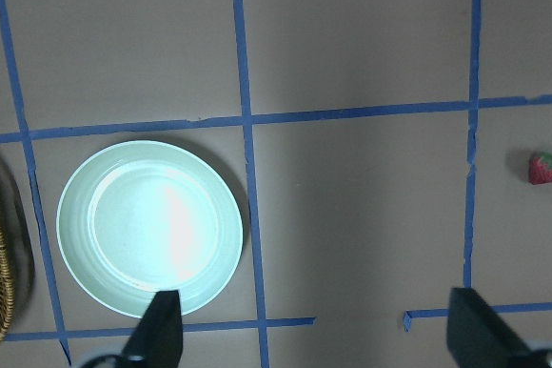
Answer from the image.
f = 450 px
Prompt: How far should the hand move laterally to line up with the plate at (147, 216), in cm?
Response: 16.5cm left, roughly.

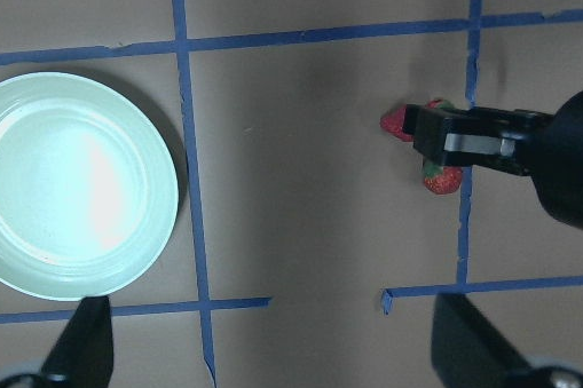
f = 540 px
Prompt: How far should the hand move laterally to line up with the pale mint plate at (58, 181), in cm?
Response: 16.8cm left, roughly.

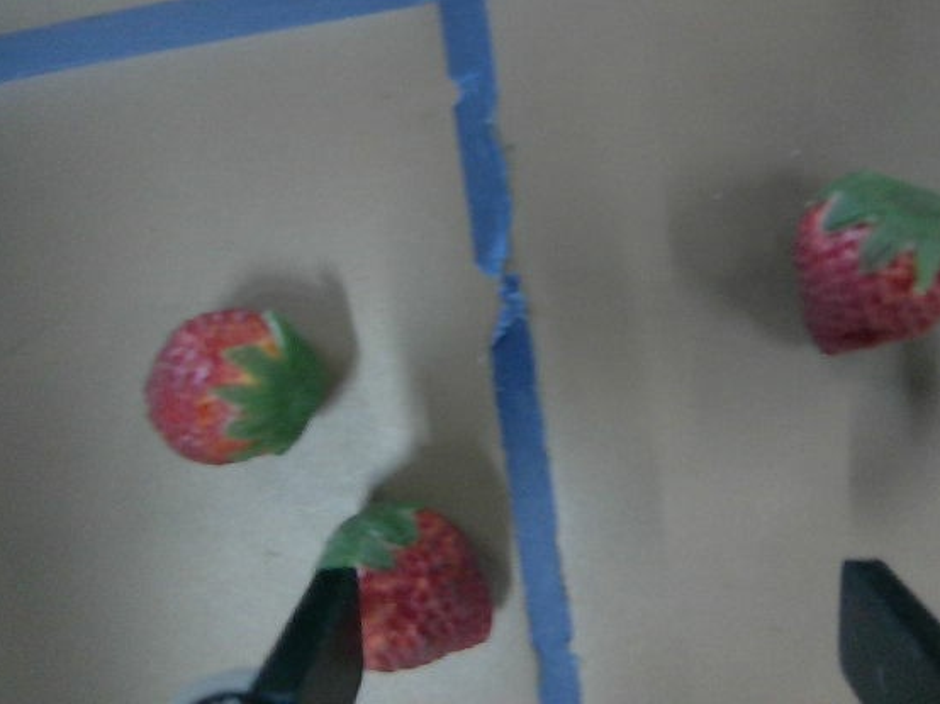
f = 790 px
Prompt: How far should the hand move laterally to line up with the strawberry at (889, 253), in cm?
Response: 4.9cm right, roughly.

